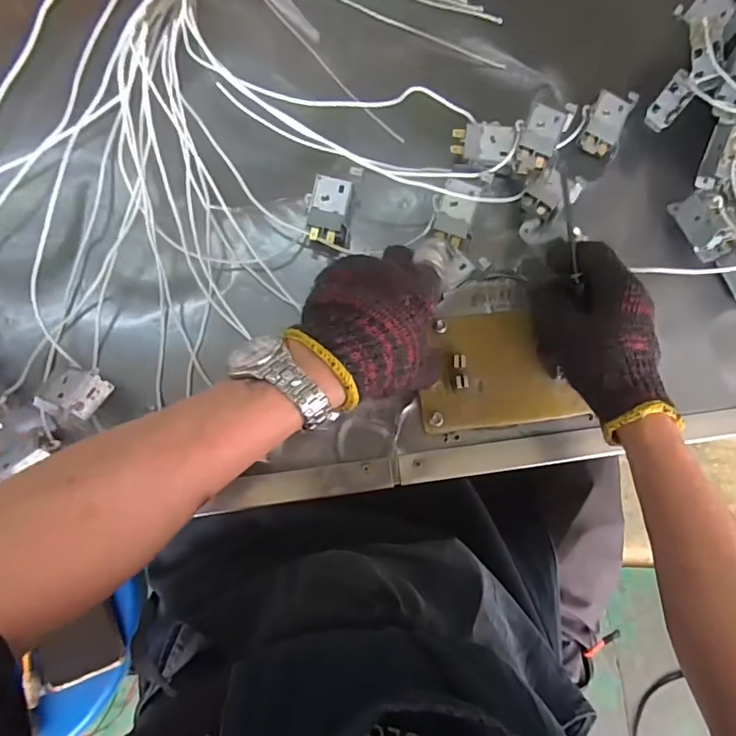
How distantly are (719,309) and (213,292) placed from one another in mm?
459

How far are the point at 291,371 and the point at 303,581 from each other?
0.21 m

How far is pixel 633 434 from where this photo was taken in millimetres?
333

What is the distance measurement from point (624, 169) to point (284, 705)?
1.799 ft

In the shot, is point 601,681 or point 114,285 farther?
point 601,681

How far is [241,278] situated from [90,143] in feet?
0.54

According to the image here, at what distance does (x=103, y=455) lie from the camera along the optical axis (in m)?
0.26

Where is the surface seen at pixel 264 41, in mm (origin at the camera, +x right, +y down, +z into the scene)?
(-89, -292, 490)

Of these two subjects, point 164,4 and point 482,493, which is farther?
point 482,493

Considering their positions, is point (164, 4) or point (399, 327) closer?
point (399, 327)

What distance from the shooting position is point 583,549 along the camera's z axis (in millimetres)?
488

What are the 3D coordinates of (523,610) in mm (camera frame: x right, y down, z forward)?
(146, 229, 443)

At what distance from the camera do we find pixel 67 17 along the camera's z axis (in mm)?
463

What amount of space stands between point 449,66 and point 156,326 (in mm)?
362

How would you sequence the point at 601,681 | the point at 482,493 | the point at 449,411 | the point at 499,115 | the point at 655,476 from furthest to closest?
the point at 601,681
the point at 482,493
the point at 499,115
the point at 449,411
the point at 655,476

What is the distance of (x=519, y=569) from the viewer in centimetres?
48.3

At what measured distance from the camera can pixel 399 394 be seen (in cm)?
42.8

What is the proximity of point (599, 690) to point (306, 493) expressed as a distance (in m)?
1.13

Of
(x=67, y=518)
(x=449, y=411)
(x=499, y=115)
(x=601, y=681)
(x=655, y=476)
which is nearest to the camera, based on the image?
(x=67, y=518)

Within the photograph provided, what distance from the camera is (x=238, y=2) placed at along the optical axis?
0.49 m

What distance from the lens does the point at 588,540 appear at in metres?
0.49

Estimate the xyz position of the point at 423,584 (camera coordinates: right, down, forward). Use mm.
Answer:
(48, 184, 410)

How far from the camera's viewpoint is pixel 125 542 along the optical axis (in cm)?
25.6
